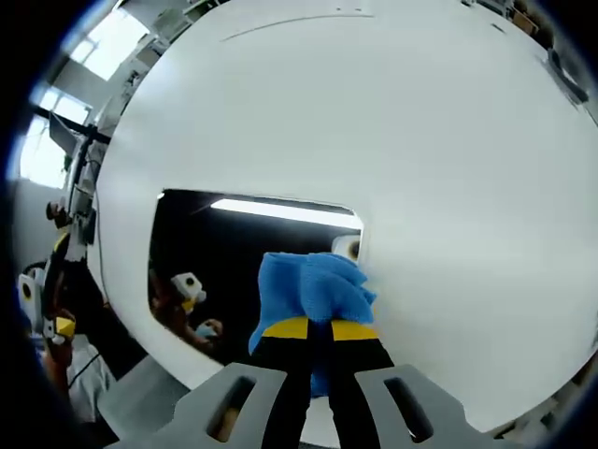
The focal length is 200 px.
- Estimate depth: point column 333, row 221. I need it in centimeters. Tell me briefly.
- About 13.5 centimeters.
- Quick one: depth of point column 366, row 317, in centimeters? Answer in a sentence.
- Point column 366, row 317 sits about 10.4 centimeters away.
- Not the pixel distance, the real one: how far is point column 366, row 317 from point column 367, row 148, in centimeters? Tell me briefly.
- Estimated: 12.0 centimeters.
